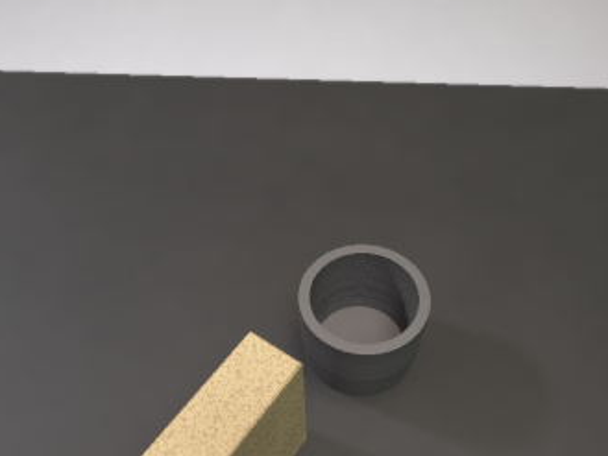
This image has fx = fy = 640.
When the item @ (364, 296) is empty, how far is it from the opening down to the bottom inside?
39 millimeters
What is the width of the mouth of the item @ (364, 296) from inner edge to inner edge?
44 millimeters
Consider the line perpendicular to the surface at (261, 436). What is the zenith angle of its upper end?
90 degrees
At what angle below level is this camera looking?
50 degrees
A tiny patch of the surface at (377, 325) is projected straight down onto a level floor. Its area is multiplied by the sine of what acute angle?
90 degrees
